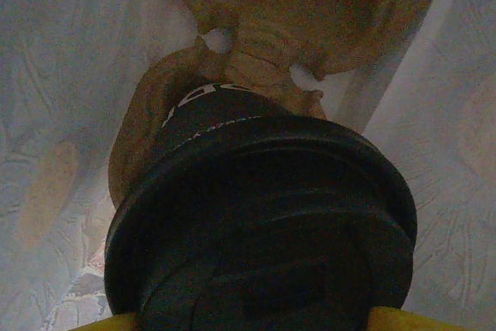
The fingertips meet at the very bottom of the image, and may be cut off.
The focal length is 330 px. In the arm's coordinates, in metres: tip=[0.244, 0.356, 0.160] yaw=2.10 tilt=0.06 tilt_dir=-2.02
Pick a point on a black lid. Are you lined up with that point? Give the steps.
Black lid: at (255, 248)
Where the gripper would land: (259, 326)
Offset right in the image ≈ 0.000 m
Offset up in the image ≈ 0.030 m
Image right, in the arm's axes = (cos(yaw), sin(yaw)) = (cos(2.10), sin(2.10)) = (-0.505, 0.863)
Image up, in the arm's axes = (-sin(yaw), cos(yaw)) = (-0.863, -0.505)
Move = offset right · image right + offset up · image up = 0.000 · (-0.505, 0.863) + 0.030 · (-0.863, -0.505) = (-0.026, -0.015) m
New position = tip + move = (0.244, 0.356) + (-0.026, -0.015) = (0.218, 0.341) m
Distance to move = √((-0.026)² + (-0.015)²) = 0.030 m
Lined up (within 0.02 m)? 0.030 ≥ 0.02, so no
